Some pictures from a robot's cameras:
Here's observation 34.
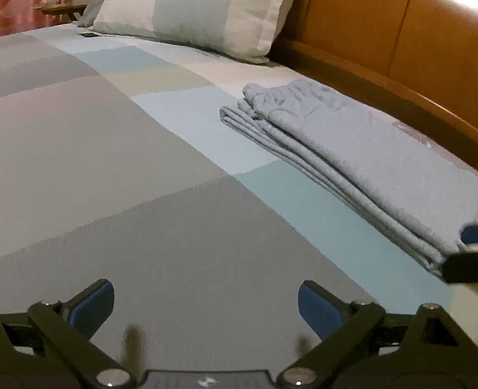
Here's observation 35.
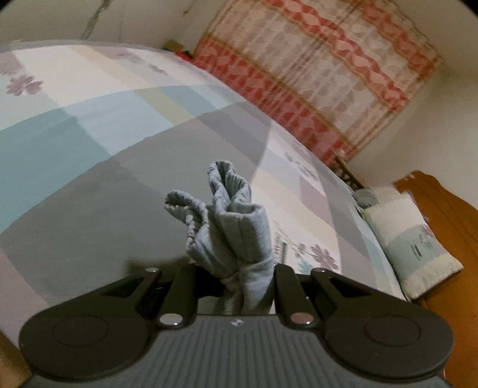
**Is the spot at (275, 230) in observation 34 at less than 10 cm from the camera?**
No.

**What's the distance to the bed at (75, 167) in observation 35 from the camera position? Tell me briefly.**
The camera is 25.4 cm from the bed at (75, 167) in observation 35.

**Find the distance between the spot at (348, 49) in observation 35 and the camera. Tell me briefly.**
It's about 177.7 cm away.

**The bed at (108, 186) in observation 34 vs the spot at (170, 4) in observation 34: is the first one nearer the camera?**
Yes.

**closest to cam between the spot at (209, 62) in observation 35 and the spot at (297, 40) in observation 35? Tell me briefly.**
the spot at (297, 40) in observation 35

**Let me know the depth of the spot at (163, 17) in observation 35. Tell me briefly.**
I'd estimate 147.8 cm.

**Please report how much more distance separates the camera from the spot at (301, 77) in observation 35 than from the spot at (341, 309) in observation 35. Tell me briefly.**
About 199.7 cm further away.

